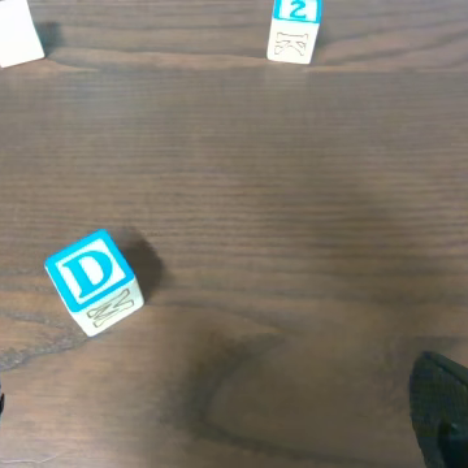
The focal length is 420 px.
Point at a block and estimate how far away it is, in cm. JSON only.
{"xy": [90, 272], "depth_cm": 17.7}
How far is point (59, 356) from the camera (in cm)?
19.0
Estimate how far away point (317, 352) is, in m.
0.19
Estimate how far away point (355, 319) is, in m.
0.20
